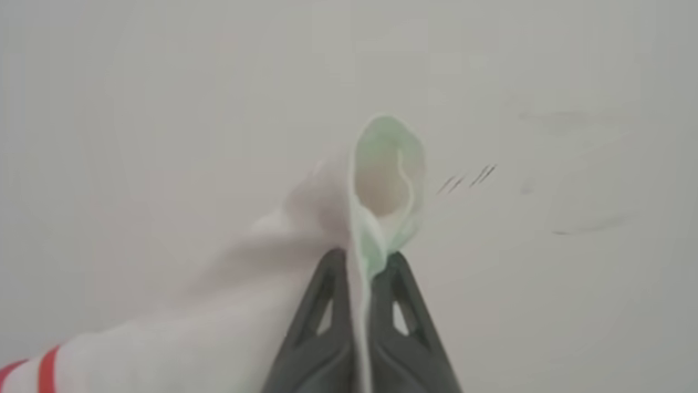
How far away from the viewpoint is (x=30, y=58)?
0.36 m

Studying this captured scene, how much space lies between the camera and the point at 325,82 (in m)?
0.35

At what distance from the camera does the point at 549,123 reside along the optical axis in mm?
350

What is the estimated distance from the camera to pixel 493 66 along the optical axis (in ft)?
1.14

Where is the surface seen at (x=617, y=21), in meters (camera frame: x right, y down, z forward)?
(0.169, -0.110, 0.342)

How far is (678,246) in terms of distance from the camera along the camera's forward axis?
0.36 metres

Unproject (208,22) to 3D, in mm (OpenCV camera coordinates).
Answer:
(-88, -110, 350)

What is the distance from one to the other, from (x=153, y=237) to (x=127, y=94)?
9.6cm

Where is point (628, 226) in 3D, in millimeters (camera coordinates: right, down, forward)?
(186, 20, 357)

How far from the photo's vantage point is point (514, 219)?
363 mm

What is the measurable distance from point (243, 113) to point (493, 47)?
165 millimetres

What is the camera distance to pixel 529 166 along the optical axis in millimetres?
356

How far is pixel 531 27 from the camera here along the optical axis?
34.4cm

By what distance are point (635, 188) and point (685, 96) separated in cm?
6.5

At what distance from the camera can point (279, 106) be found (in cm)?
35.4
